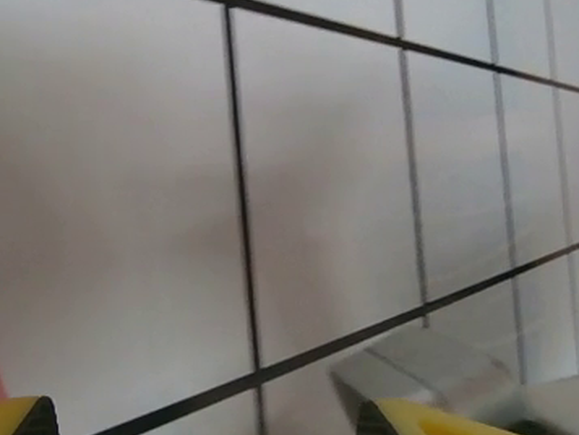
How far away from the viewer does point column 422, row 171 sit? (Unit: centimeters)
25.6 centimeters
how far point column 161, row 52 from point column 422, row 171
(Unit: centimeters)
13.7 centimeters
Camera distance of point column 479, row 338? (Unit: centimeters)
29.2 centimeters
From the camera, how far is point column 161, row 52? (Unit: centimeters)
14.7 centimeters
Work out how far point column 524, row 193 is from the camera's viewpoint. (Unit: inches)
13.8 inches
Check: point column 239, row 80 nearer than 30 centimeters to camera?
Yes
